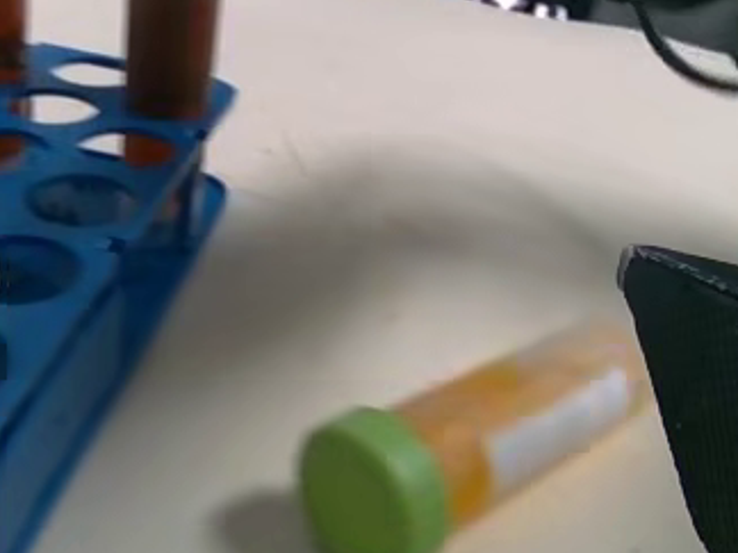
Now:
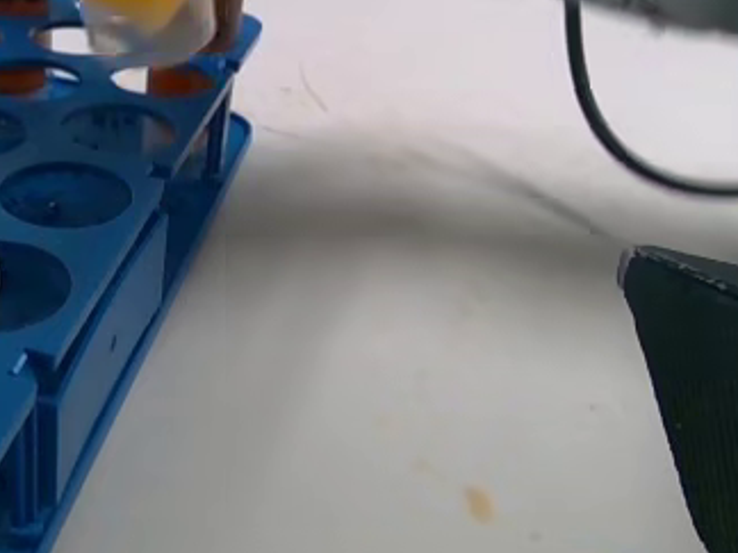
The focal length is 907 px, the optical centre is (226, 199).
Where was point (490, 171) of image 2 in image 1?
[465, 237]
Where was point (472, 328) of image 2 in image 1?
hidden
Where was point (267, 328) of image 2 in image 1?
[226, 399]
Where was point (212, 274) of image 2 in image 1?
[176, 342]
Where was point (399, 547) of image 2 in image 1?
out of view
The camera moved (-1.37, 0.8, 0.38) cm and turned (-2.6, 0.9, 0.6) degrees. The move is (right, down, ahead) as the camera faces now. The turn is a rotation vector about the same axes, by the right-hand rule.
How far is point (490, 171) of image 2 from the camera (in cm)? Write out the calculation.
In image 1: (465, 237)
Lens distortion: small
Corrected for the turn = (465, 237) rotated by (2.6, -0.9, -0.6) degrees = (450, 193)
Parallax in x = 450 − 490 = -40 px
Pixels from centre = 450 − 226 = 224 px
Depth = (focal length × move right − pixels from centre × move ahead) / parallax = (907 × (-1.37) − 224 × 0.38) / (-40) = (-1242.59 − 85.12) / (-40) = -1327.71 / (-40) = 33.2 cm
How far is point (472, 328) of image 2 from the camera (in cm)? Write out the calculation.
In image 1: hidden, so can't triangulate
Depth ≈ 24.4 cm
